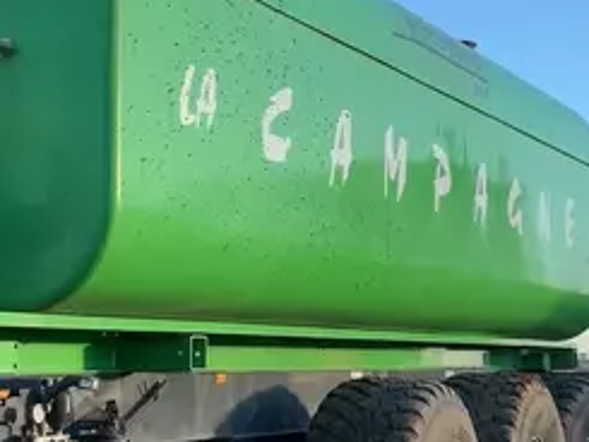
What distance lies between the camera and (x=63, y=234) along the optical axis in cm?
471

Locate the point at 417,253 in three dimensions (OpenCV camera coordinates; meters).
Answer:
(0.61, 0.16, 7.29)

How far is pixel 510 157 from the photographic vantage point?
8.81 m

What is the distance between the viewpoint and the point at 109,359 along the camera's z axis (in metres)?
5.03

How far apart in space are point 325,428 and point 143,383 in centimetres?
125

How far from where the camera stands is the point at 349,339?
22.2 ft

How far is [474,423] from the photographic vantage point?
7.64 meters

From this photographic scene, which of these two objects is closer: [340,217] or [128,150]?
[128,150]

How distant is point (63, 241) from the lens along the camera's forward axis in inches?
185

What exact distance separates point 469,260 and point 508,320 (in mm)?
1120

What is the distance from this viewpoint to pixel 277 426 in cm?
616

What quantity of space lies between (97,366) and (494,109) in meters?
4.22

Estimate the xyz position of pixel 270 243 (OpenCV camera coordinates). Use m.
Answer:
(-0.10, 0.09, 5.81)

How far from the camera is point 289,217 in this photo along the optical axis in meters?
5.95

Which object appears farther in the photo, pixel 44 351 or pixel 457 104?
pixel 457 104

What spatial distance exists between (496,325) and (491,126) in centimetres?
124

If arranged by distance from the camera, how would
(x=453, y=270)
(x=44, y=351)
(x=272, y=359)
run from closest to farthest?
(x=44, y=351) < (x=272, y=359) < (x=453, y=270)

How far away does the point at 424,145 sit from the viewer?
24.3 ft

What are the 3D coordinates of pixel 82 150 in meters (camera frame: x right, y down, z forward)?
(-0.69, -0.23, 4.69)

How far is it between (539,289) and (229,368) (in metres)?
4.14

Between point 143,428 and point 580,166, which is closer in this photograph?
point 143,428

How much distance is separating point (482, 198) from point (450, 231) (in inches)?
22.8

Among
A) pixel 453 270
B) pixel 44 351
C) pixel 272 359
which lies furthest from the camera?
pixel 453 270
